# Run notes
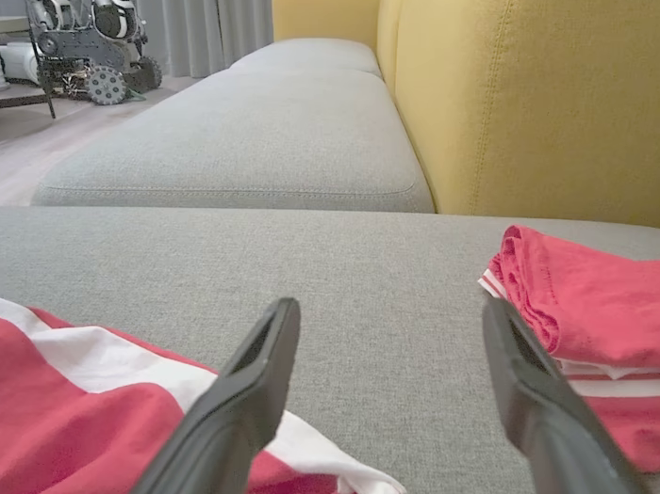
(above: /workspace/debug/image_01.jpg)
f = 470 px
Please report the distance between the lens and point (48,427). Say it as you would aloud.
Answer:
Seven inches.
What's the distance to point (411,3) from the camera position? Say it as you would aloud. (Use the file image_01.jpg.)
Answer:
Forty-seven inches.
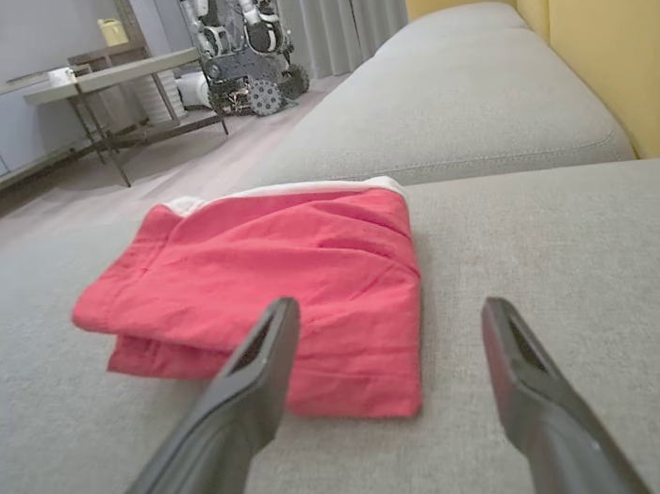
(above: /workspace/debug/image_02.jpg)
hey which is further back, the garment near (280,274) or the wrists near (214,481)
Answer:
The garment.
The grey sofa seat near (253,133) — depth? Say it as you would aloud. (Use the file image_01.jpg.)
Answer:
Thirty inches.
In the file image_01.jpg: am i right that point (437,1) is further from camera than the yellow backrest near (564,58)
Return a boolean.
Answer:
True
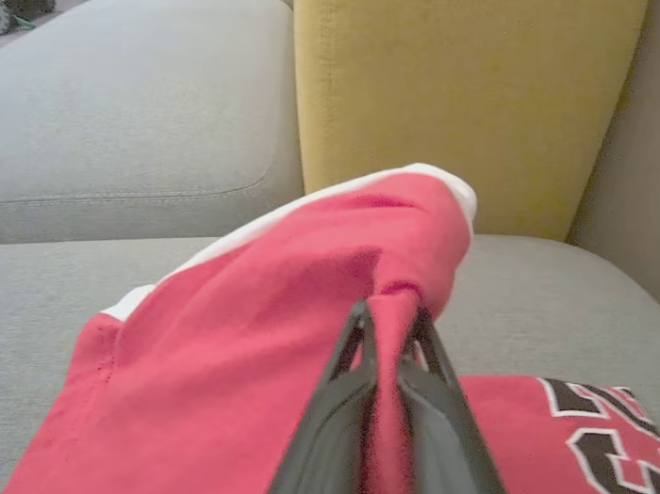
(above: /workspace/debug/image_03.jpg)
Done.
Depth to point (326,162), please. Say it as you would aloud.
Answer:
Nineteen inches.
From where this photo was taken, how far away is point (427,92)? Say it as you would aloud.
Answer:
Seventeen inches.
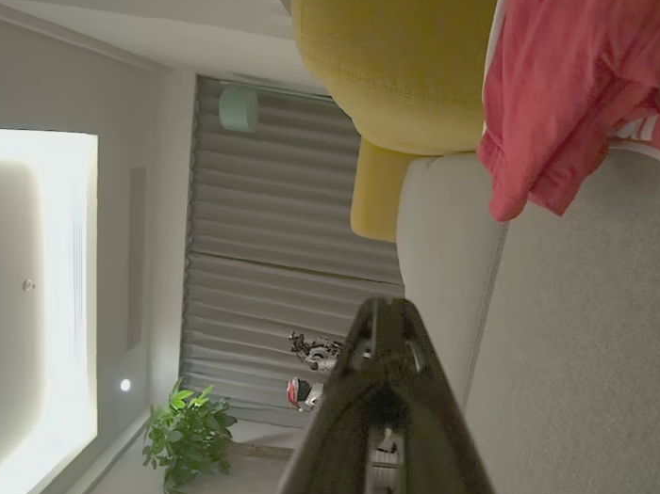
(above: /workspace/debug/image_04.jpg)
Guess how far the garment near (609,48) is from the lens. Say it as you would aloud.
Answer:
Seven inches.
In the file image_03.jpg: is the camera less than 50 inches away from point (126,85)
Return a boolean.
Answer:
True
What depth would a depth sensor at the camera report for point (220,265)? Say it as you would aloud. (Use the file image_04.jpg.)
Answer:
One hundred sixty-two inches.
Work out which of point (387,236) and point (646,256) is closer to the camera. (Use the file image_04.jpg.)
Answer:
Point (646,256).
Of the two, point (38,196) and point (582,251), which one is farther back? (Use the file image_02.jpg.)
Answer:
Point (38,196).
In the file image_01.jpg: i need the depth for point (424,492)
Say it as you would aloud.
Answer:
Seven inches.
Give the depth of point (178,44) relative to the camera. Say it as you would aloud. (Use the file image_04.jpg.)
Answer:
Ninety-nine inches.
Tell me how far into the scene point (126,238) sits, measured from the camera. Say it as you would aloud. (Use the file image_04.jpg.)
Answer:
One hundred forty-five inches.
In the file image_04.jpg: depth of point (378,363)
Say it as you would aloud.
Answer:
Three inches.
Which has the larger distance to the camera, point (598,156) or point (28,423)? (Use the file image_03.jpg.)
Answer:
Point (598,156).
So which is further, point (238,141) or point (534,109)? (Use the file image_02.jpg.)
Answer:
Point (238,141).
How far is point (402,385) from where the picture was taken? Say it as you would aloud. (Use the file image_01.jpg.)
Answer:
Nine inches.
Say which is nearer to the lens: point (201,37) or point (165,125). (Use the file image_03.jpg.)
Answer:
Point (165,125).
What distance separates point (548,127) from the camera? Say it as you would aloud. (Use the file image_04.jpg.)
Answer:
Nine inches.
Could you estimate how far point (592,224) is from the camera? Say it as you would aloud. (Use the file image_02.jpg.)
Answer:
Eleven inches.
